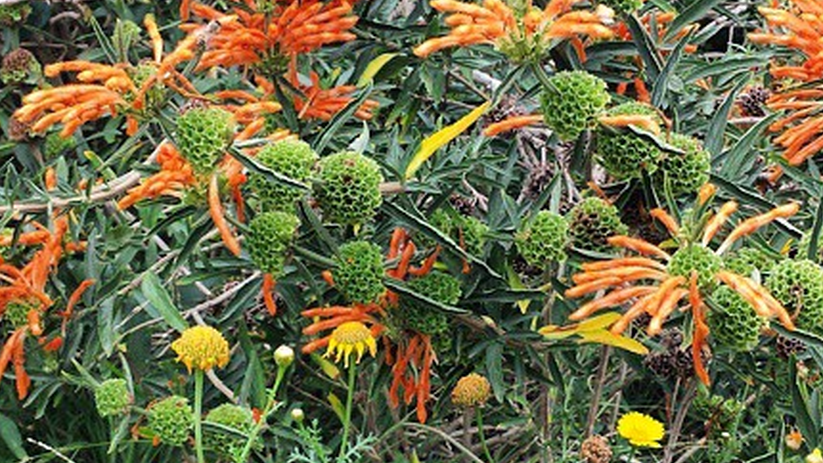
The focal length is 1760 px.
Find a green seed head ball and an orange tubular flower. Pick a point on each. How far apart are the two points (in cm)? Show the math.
Green seed head ball: at (628, 144), depth ≈ 88.5 cm
Orange tubular flower: at (676, 274), depth ≈ 86.0 cm
Offset across the image ≈ 7.0 cm
Depth offset = 88.5 − 86.0 = 2.5 cm
Distance = √(offset across the image² + depth offset²) = √(7.0² + 2.5²) = 7.4 cm
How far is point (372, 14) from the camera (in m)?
1.041
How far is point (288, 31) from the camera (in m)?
0.960
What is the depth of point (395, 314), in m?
0.977
